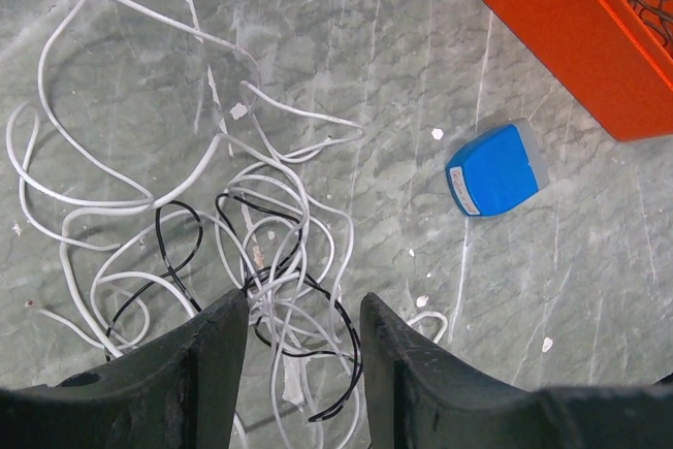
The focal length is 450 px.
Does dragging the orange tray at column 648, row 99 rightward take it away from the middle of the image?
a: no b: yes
b
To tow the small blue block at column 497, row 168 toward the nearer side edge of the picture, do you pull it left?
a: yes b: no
b
